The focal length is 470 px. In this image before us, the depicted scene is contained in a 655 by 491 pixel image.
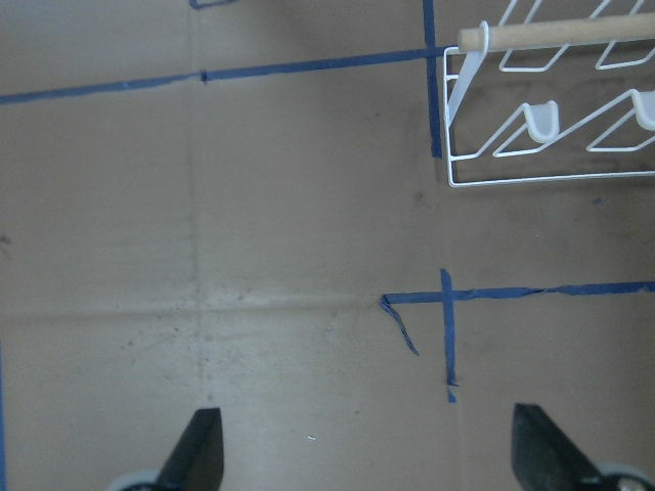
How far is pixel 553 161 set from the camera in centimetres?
45.2

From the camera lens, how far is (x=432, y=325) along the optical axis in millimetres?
463

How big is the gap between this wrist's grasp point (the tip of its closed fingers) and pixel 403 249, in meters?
0.319

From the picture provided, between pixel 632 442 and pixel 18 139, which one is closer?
pixel 632 442

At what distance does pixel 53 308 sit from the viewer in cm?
51.3

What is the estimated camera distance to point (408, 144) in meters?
0.470

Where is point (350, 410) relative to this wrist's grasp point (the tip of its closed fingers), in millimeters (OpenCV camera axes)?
(7, 107, 311)

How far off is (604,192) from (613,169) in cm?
2.4

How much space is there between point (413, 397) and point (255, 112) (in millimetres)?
330

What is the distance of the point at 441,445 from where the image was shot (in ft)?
1.506

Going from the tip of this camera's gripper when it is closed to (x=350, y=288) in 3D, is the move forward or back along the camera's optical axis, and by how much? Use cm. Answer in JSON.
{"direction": "forward", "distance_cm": 31.4}

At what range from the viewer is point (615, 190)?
1.460 feet

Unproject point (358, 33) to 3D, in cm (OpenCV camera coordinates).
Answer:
(2.6, -21.2, 47.9)

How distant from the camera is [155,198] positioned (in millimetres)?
501

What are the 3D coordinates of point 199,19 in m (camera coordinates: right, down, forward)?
(-0.142, -0.236, 0.500)

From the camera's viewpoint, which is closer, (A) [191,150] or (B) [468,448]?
(B) [468,448]

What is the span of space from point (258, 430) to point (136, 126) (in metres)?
0.344

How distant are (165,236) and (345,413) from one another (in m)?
0.260

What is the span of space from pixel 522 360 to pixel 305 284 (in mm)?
222

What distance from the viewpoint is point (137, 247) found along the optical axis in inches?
19.79

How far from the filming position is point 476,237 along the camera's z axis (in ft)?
1.509

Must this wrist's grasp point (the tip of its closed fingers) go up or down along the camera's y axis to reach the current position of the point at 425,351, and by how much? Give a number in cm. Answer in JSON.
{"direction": "down", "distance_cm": 4.6}

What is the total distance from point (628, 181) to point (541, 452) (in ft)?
1.327

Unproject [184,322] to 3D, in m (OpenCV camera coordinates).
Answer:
(-0.155, 0.084, 0.494)
